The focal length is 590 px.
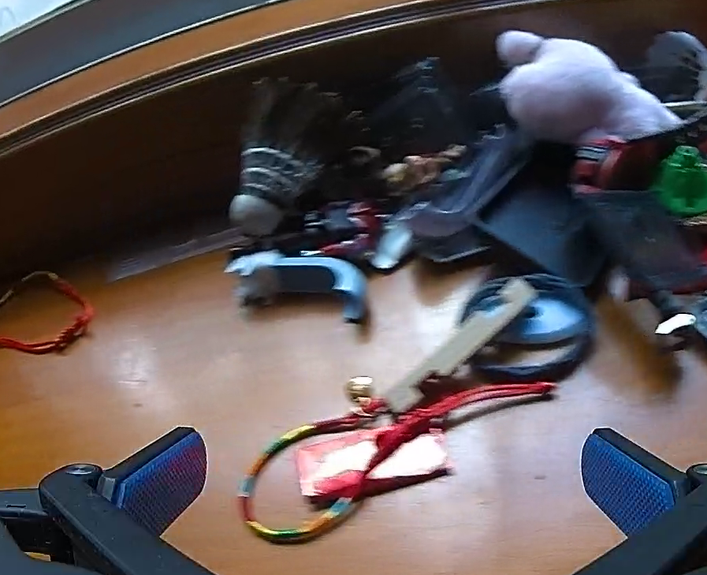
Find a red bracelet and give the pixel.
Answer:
[33, 317]

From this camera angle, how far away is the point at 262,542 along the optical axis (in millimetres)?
205

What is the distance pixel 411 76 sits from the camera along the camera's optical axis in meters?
0.307

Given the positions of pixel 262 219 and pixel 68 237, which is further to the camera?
pixel 68 237

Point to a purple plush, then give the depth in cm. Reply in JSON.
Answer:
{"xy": [573, 88], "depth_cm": 27.4}

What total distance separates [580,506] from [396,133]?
0.211 m

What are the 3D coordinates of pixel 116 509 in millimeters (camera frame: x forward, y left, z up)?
(83, 38, -34)

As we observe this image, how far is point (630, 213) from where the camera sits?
0.234m

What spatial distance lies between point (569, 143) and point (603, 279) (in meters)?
0.076

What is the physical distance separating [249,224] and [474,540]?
190mm

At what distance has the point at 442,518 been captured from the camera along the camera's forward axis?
19.7 centimetres

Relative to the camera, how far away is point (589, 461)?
0.416 feet

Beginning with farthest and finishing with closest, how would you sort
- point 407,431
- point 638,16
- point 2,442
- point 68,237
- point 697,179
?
1. point 68,237
2. point 638,16
3. point 2,442
4. point 697,179
5. point 407,431

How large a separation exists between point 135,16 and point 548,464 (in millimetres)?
436

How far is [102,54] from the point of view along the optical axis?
43.1cm

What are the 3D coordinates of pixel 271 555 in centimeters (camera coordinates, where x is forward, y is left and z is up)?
(20.0, 3.1, -9.8)

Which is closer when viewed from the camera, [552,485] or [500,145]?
[552,485]

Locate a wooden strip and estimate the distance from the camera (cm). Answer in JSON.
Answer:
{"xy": [463, 356], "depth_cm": 22.8}

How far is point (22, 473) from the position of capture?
0.254 m

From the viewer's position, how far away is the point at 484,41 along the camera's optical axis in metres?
0.325
